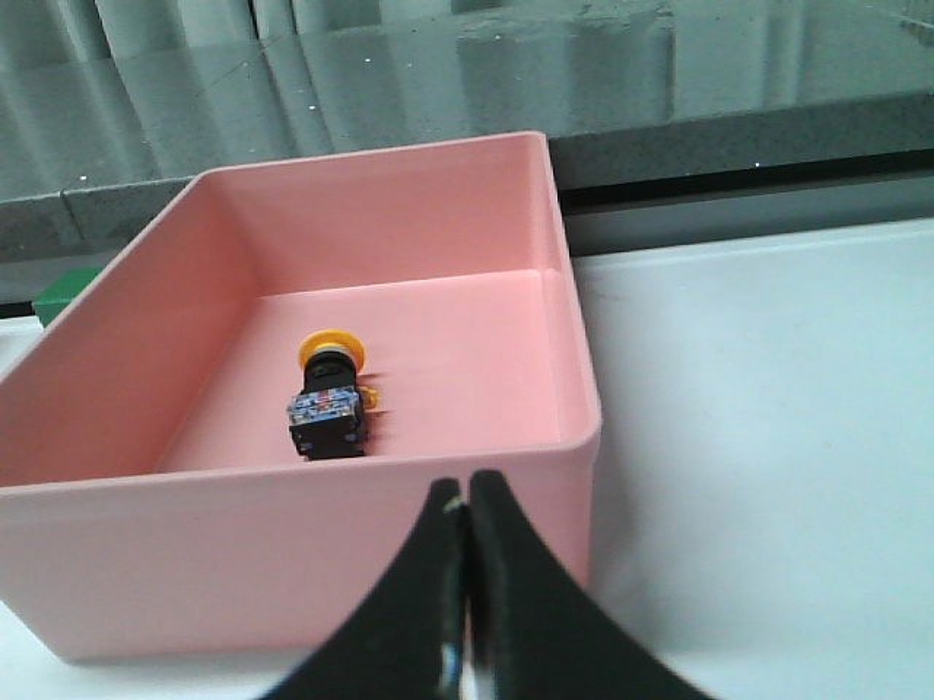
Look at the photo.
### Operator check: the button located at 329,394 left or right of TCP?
Should be left.

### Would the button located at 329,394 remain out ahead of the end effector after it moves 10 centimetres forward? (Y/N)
Y.

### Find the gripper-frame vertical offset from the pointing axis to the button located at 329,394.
Move the gripper 8.4 centimetres down.

